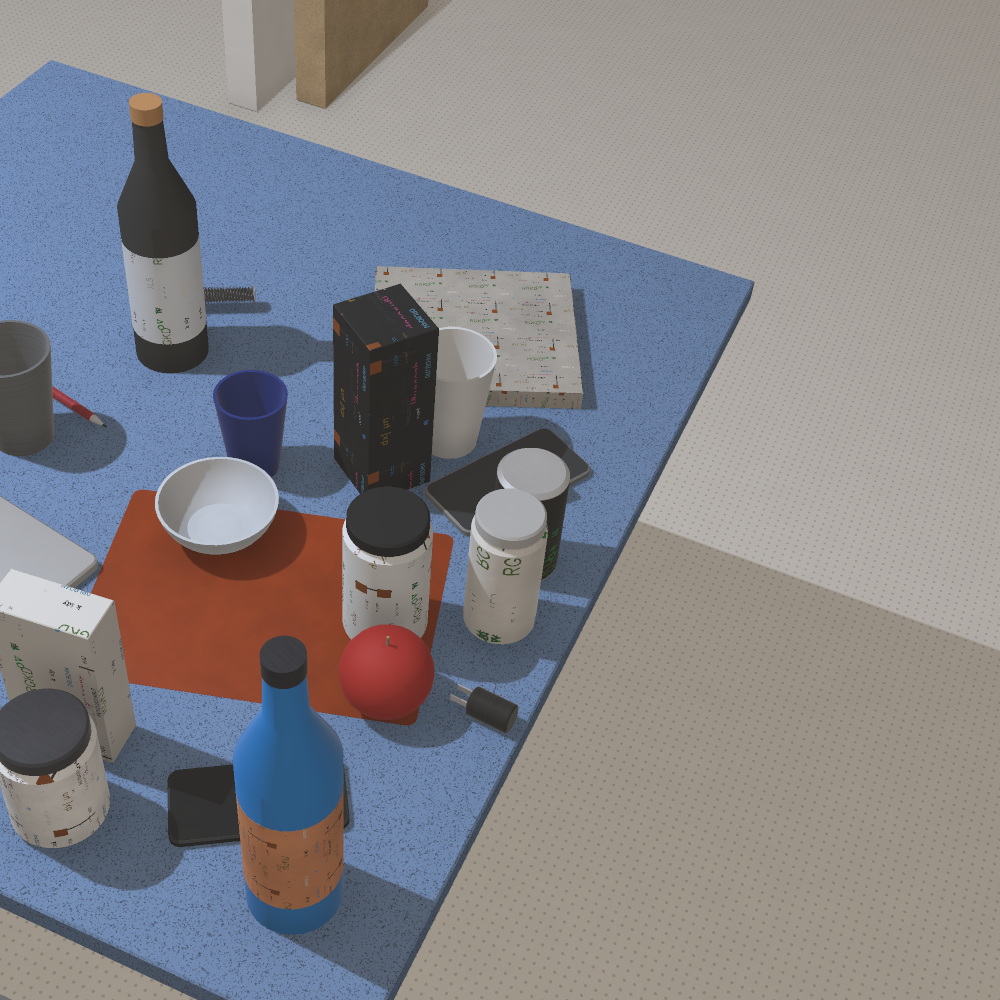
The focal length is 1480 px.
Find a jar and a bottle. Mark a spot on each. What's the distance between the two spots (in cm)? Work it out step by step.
Jar: pixel (505, 566), depth ≈ 126.1 cm
Bottle: pixel (290, 800), depth ≈ 100.1 cm
Gap in the image plane ≈ 20.7 cm
Depth gap = 126.1 - 100.1 = 26.0 cm
Total distance = √(gap in the image plane² + depth gap²) = √(20.7² + 26.0²) = 33.2 cm
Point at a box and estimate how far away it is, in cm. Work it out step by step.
Pixel: (384, 389)
Edge pixels: (334, 389), (435, 389)
Apparent size = 435 - 334 = 101 px
Real size ≈ 9.9 cm
Depth = focal length · real size / apparent size = 1480 · 9.9 / 101 = 145.1 cm
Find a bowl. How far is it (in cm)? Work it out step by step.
Pixel: (217, 504)
Edge pixels: (155, 505), (277, 505)
Apparent size = 277 - 155 = 122 px
Real size ≈ 11.3 cm
Depth = focal length · real size / apparent size = 1480 · 11.3 / 122 = 137.1 cm
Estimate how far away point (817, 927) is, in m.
2.179
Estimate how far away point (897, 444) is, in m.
2.915
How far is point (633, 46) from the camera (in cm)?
390.4
